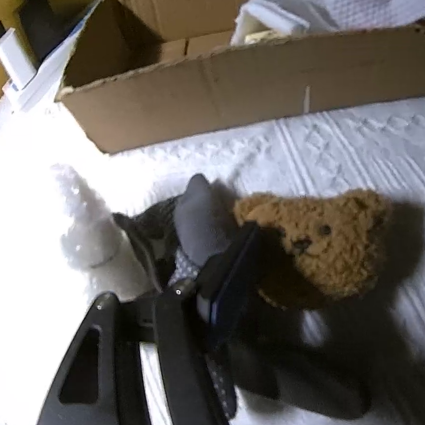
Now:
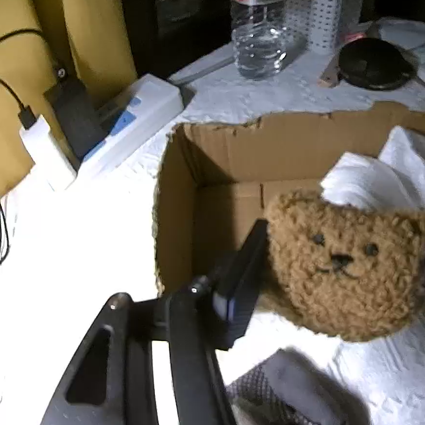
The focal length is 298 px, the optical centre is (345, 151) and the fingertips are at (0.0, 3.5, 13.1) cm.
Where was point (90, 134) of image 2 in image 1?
[49, 36]
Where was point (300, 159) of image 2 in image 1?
[220, 11]
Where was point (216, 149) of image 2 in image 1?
[144, 9]
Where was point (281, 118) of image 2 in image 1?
out of view
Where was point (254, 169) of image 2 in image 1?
[180, 27]
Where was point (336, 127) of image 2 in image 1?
out of view
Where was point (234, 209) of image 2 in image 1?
[160, 60]
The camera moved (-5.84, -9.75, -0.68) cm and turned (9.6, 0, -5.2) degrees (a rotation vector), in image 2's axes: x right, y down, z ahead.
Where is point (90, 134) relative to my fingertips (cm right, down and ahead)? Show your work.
Match in image 1: (49, 36)
Lens distortion: too large to triangulate
Depth by eye: about 19.3 cm
Right of the camera: about -22.9 cm
Down from the camera: about -1.5 cm
Offset = (right, down, depth) - fingertips = (-22.9, -1.5, 19.3) - (0.0, 3.5, 13.1) = (-22.9, -5.0, 6.2) cm
Between the fingers? no
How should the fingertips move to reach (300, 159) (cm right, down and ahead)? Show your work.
Match in image 1: (220, 11)
Lens distortion: too large to triangulate
Depth by eye: about 23.6 cm
Right of the camera = (x - centre x) * depth / focal length = (300 - 345) * 23.6 / 298 = -3.6 cm
Down from the camera = (y - centre y) * depth / focal length = (159 - 151) * 23.6 / 298 = 0.6 cm
Offset = (right, down, depth) - fingertips = (-3.6, 0.6, 23.6) - (0.0, 3.5, 13.1) = (-3.6, -2.9, 10.5) cm
Between the fingers? no
